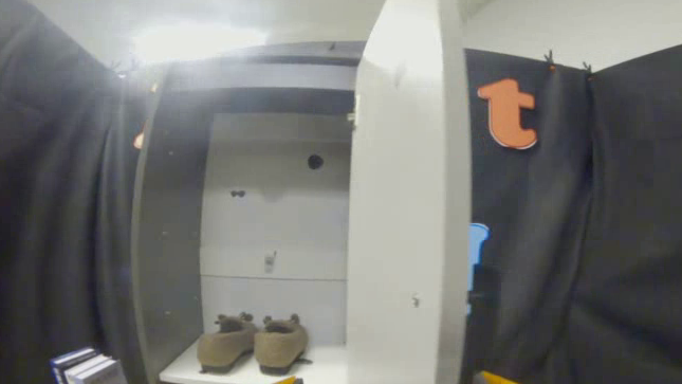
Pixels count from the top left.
<question>Estimate the camera's range to the spot at 550,370. Reply in plain English.</question>
<answer>Approximately 83.2cm.</answer>
<question>Which is at less depth: the spot at 164,67 or the spot at 484,81? Reply in plain English.</question>
<answer>The spot at 164,67 sits closer.</answer>
<question>Now find how far the spot at 235,331 is from the spot at 164,67. Reply in plain English.</question>
<answer>I get 57.5cm.</answer>
<question>Can you tell how far the spot at 329,247 is from the camera? Reply in plain English.</question>
<answer>The spot at 329,247 sits about 78.2cm away.</answer>
<question>What is the depth value of the spot at 556,11? Reply in plain English.</question>
<answer>117.9cm or so.</answer>
<question>Please tell me the depth of the spot at 547,225 as seen from the camera. Reply in plain English.</question>
<answer>Roughly 88.4cm.</answer>
<question>Could you work out the distance between the spot at 547,225 and the spot at 329,247? Reply in plain English.</question>
<answer>63.8cm or so.</answer>
<question>Give me the depth of the spot at 235,331. Reply in plain English.</question>
<answer>The depth is 59.0cm.</answer>
